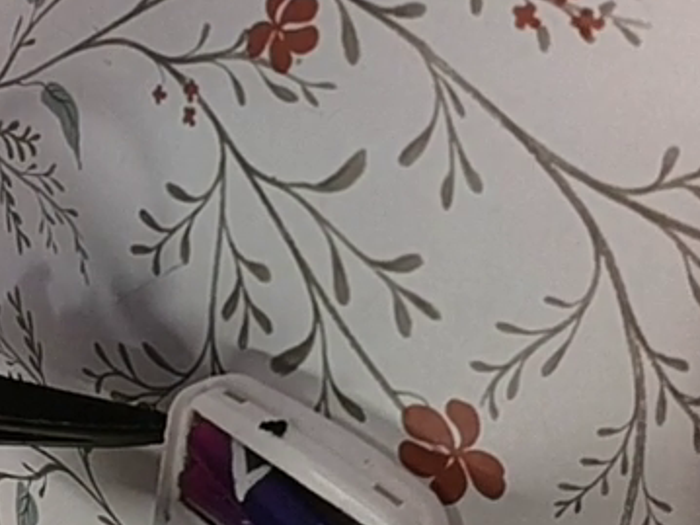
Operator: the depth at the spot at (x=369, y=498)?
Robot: 0.096 meters
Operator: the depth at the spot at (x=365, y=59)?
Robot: 0.099 meters
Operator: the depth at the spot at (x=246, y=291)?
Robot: 0.119 meters
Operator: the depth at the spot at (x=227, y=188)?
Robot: 0.119 meters
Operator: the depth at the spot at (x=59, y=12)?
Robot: 0.147 meters
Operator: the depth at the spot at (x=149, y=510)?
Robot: 0.150 meters
